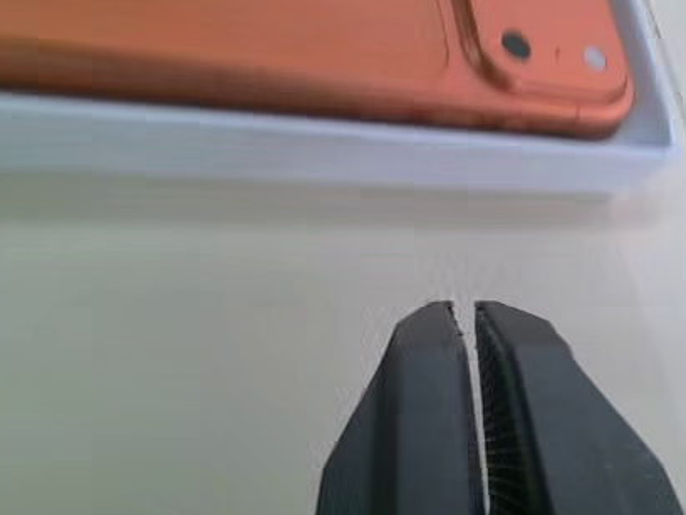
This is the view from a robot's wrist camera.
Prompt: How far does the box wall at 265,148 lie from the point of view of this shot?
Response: About 12.2 cm

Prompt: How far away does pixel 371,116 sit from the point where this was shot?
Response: About 13.2 cm

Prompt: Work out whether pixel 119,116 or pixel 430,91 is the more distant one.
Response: Pixel 430,91

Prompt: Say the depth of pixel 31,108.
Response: About 10.7 cm

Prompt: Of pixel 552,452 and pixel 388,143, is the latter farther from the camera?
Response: Yes

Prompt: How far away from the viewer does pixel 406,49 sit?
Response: About 13.5 cm

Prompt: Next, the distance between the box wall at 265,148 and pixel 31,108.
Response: About 3.8 cm

